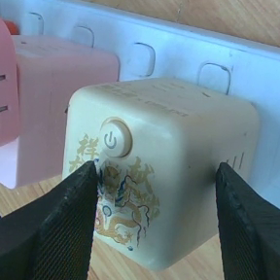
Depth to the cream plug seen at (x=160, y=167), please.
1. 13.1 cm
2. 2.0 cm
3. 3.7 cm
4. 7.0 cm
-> 1
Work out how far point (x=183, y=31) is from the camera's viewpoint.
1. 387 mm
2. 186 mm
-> 2
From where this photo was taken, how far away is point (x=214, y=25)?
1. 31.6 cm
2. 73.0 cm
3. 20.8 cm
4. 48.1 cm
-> 3
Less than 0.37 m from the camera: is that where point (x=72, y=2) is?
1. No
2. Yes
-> 2
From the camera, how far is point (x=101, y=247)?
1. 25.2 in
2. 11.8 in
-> 2
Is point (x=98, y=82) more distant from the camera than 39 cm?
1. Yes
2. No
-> 2
